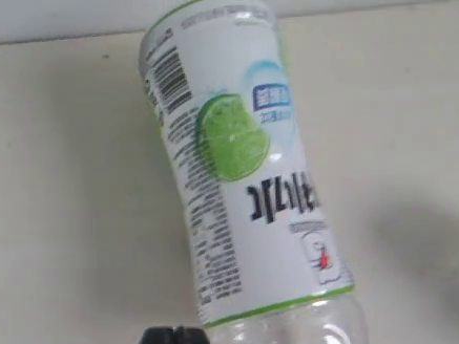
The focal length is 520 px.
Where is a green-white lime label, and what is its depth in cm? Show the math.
Location: (212, 60)
Endpoints: (175, 170), (299, 139)
Apparent size = √((299 - 175)² + (170 - 139)²) = 128 px
Actual size ≈ 5.6 cm
Depth = focal length × actual size / apparent size = 520 × 5.6 / 128 = 22.8 cm
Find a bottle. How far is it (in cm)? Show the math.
Location: (283, 315)
Endpoints: (194, 274), (332, 236)
Apparent size = √((332 - 194)² + (274 - 236)²) = 143 px
Actual size ≈ 6.0 cm
Depth = focal length × actual size / apparent size = 520 × 6.0 / 143 = 21.8 cm
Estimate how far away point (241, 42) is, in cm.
22.5
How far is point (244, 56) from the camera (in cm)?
22.4
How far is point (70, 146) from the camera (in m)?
0.283
